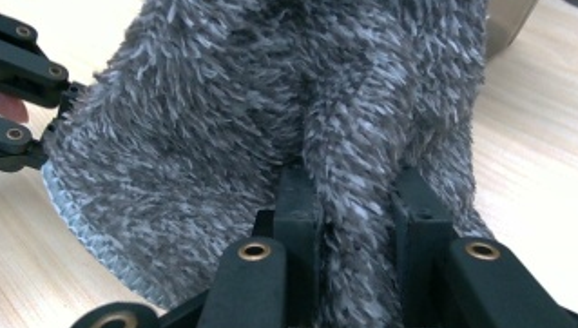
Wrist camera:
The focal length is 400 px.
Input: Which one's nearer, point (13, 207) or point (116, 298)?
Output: point (116, 298)
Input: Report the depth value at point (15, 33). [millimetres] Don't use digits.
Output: one hundred sixty-nine millimetres
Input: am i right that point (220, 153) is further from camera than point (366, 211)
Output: yep
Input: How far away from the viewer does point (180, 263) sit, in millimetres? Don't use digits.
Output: one hundred fourteen millimetres
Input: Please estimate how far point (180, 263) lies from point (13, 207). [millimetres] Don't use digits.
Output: one hundred seventy-eight millimetres
